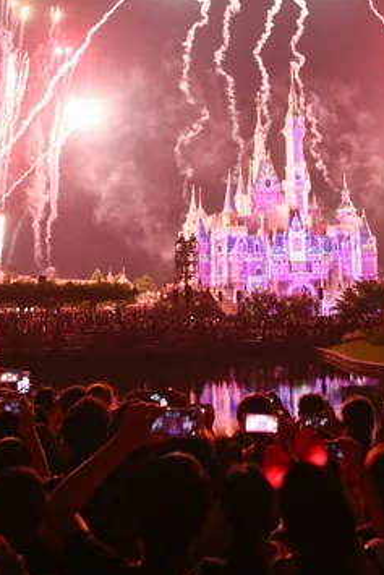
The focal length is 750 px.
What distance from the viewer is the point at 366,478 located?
4.71 m

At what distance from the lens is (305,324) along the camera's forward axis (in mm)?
55551

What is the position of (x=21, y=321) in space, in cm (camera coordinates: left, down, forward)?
(1165, 231, 5269)

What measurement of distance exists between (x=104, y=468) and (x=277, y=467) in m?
1.28

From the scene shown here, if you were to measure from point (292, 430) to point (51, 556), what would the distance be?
9.07ft

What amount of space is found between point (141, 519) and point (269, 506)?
92 centimetres

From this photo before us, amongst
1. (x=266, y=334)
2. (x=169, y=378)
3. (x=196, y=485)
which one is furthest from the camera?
(x=266, y=334)

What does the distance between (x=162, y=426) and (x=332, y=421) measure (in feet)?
5.56

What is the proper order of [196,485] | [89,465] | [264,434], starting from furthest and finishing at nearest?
[264,434], [89,465], [196,485]

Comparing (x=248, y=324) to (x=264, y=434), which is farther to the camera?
(x=248, y=324)

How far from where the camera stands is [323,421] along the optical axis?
22.9 feet

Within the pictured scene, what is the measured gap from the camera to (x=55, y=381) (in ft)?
131

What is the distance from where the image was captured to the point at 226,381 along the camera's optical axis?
38322mm

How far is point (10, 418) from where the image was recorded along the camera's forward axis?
7161 millimetres

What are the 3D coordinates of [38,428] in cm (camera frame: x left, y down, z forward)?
(144, 131, 727)

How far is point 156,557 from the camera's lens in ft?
10.5

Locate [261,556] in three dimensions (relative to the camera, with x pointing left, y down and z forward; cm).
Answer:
(-34, 129, 374)

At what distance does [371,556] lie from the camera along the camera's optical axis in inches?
153

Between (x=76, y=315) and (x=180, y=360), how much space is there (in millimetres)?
14201

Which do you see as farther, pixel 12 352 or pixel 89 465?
pixel 12 352

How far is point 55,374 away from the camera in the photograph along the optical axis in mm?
42484

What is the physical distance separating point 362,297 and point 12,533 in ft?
181

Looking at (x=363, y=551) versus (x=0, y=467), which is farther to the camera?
(x=0, y=467)
